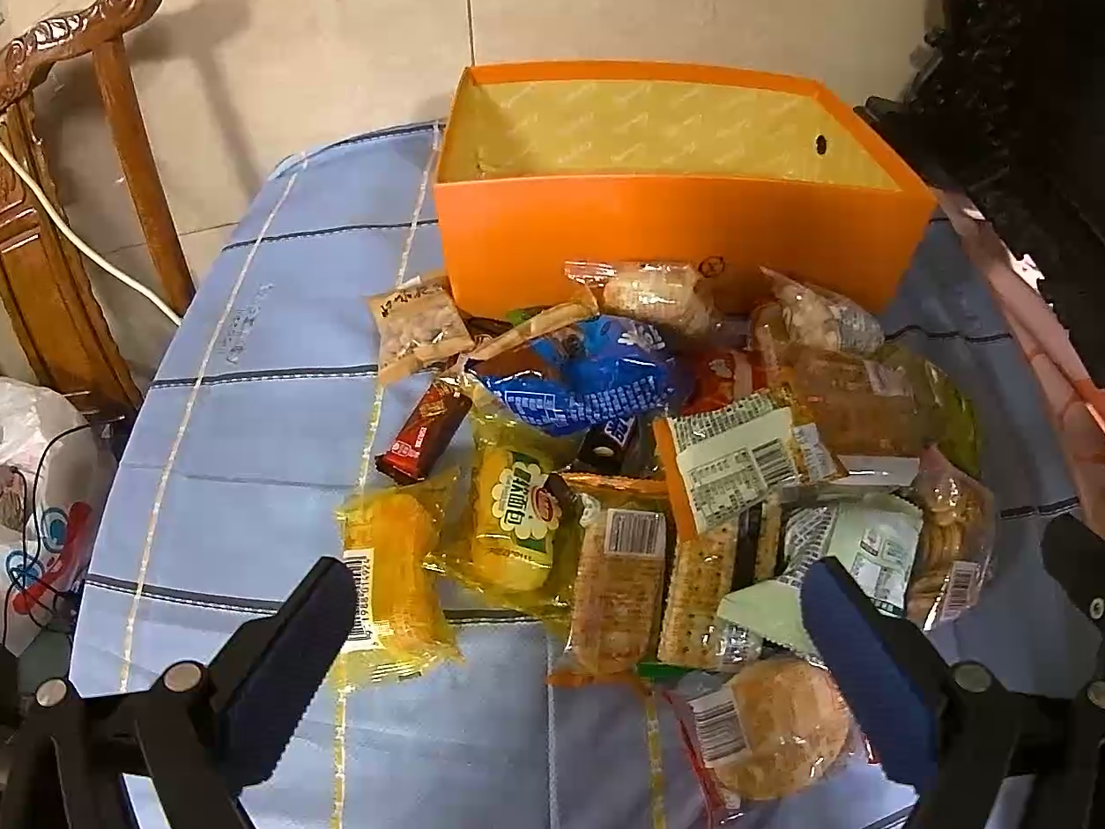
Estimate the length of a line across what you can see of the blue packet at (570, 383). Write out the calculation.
Real span ≈ 7.9 cm
Opposite edges: (506, 406), (666, 349)
Apparent span = sqrt((666 - 506)^2 + (406 - 349)^2) = 170 px
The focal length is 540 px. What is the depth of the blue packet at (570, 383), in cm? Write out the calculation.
Depth = focal length * real span / apparent span = 540 * 7.9 / 170 = 25.1 cm
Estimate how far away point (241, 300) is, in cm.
38.4
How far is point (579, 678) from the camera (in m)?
0.240
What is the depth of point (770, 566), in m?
0.232
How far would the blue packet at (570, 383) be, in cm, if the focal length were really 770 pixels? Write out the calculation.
Depth = focal length * real span / apparent span = 770 * 7.9 / 170 = 35.8 cm
